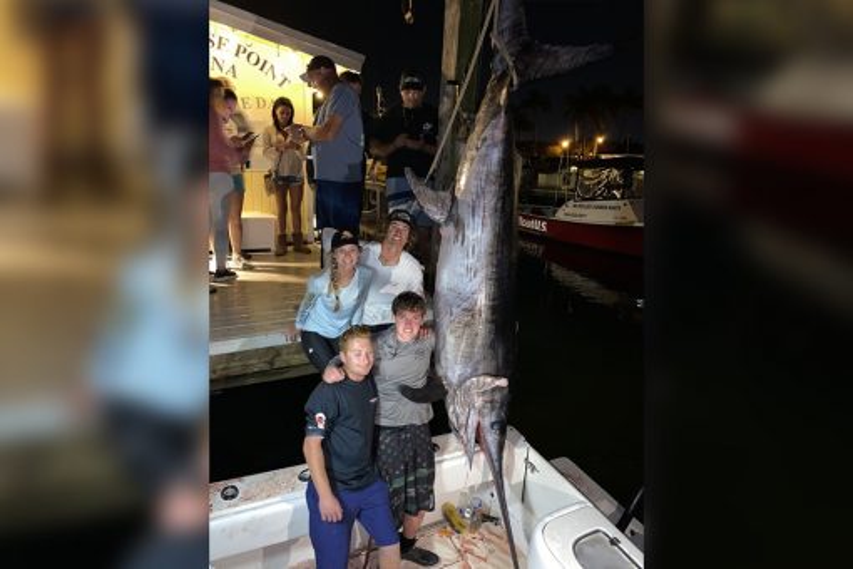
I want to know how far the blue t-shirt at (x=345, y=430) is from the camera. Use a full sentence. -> The camera sees the blue t-shirt at (x=345, y=430) at a depth of 4.386 m.
